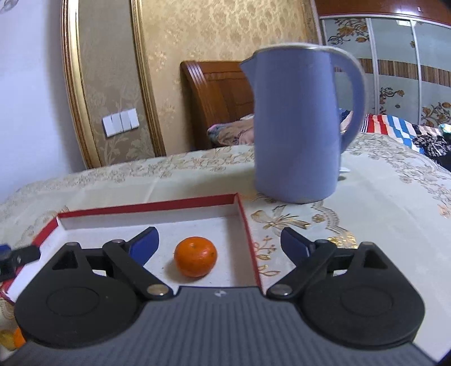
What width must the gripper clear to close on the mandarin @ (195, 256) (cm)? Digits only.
4.4
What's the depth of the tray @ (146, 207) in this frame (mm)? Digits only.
290
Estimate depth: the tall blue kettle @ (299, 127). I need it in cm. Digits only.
26.8
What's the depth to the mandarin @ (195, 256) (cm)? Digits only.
19.5
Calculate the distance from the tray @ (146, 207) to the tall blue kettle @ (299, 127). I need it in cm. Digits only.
24.3
